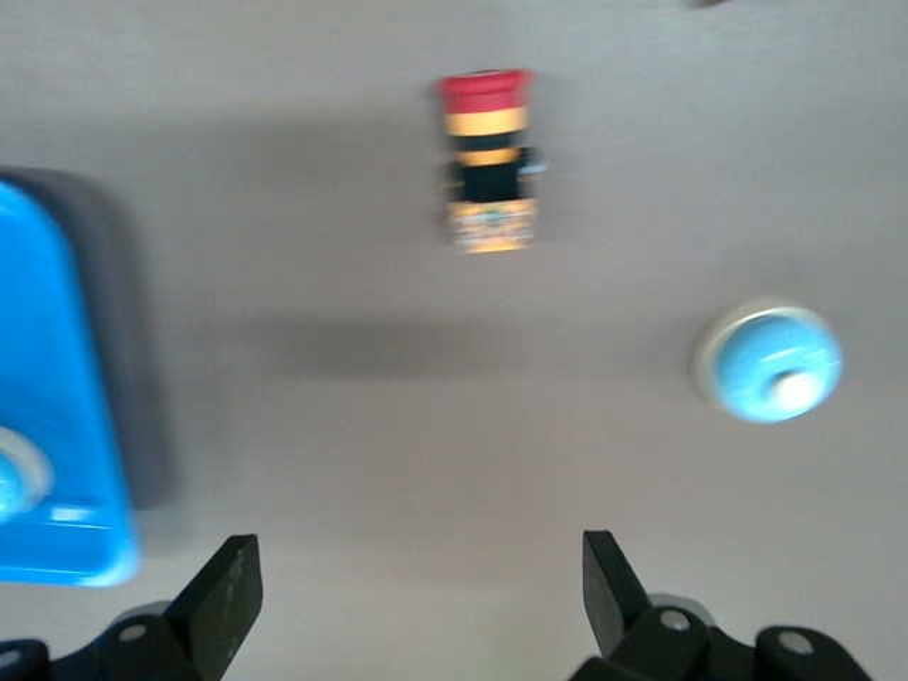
### lateral delta fingertips to the blue bell
Report lengths in cm.
right: 16.5 centimetres

### lateral delta fingertips to the red push button
Report lengths in cm.
right: 2.6 centimetres

### Tell me the distance from the viewpoint to the red push button. Report lengths in cm.
approximately 24.0 centimetres

### how far is the blue bell in front of gripper along the direction its pointing
Report lengths in cm.
approximately 11.0 centimetres

